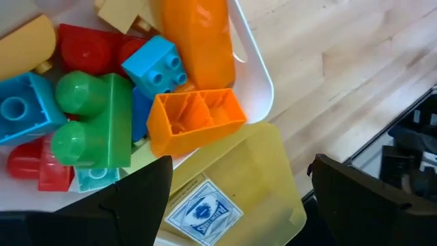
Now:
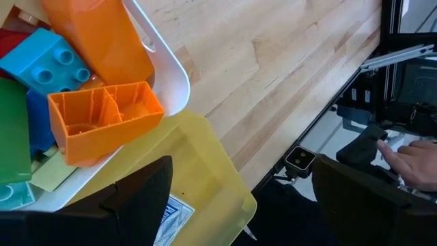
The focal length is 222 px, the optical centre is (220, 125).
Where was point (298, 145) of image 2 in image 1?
[351, 164]
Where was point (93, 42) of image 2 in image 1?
[197, 50]
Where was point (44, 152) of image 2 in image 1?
[135, 142]
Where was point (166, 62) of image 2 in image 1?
[254, 73]
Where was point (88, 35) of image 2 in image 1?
[195, 44]
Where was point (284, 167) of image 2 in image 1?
hidden
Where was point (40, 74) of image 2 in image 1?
[155, 77]
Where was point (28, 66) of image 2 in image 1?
[147, 69]
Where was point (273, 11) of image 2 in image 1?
[348, 24]
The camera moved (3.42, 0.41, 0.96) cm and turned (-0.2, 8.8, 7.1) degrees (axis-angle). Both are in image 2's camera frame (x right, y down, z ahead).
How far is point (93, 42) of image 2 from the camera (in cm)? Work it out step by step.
Same point in image 1: (197, 50)
Lens distortion: small
Corrected for the turn = (197, 50) rotated by (0.2, -8.8, -7.1) degrees = (152, 52)
Disparity in x = 152 - 93 = 59 px
Pixels from centre = 152 - 220 = -68 px
Depth = (focal length * move right - pixels from centre * move ahead) / disparity = (222 * 3.42 - (-68) * 0.96) / 59 = (759.24 - (-65.28)) / 59 = 824.52 / 59 = 14.0 cm
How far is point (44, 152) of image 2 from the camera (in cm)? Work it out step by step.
Same point in image 1: (135, 142)
Lens distortion: small
Corrected for the turn = (135, 142) rotated by (0.2, -8.8, -7.1) degrees = (96, 156)
Disparity in x = 96 - 44 = 52 px
Pixels from centre = 96 - 220 = -124 px
Depth = (focal length * move right - pixels from centre * move ahead) / disparity = (222 * 3.42 - (-124) * 0.96) / 52 = (759.24 - (-119.04)) / 52 = 878.28 / 52 = 16.9 cm
